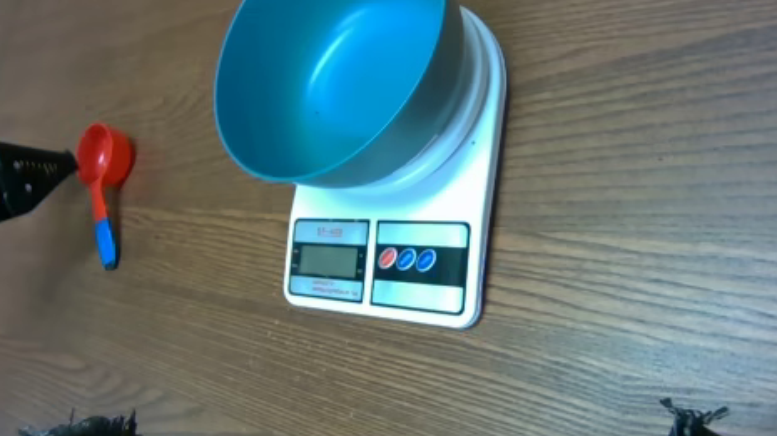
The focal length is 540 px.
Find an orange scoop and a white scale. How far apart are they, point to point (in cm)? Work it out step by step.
Orange scoop: pixel (102, 152), depth ≈ 56.1 cm
White scale: pixel (390, 236), depth ≈ 35.0 cm
Difference in the image plane ≈ 31.7 cm
Depth difference = 56.1 − 35.0 = 21.1 cm
Distance = √(difference in the image plane² + depth difference²) = √(31.7² + 21.1²) = 38.1 cm
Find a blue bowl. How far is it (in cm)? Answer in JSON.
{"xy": [341, 69], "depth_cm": 37.7}
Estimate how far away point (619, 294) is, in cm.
28.9
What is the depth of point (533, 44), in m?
0.351
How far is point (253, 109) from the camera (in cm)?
35.9
